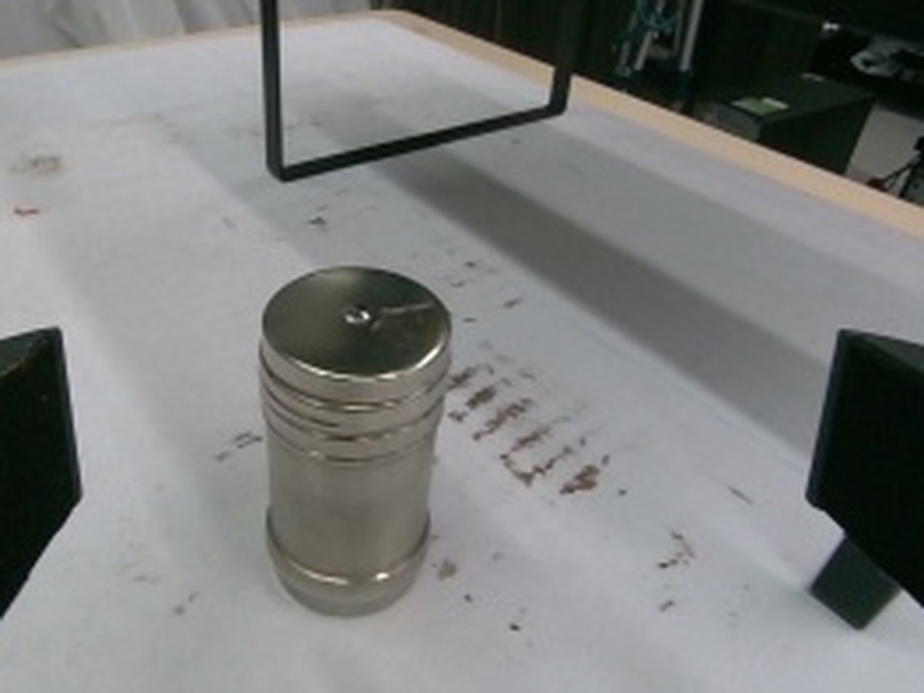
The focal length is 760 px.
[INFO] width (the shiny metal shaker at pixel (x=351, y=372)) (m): 0.04
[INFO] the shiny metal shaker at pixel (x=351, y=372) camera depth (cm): 15
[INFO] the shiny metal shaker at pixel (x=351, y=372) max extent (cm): 8
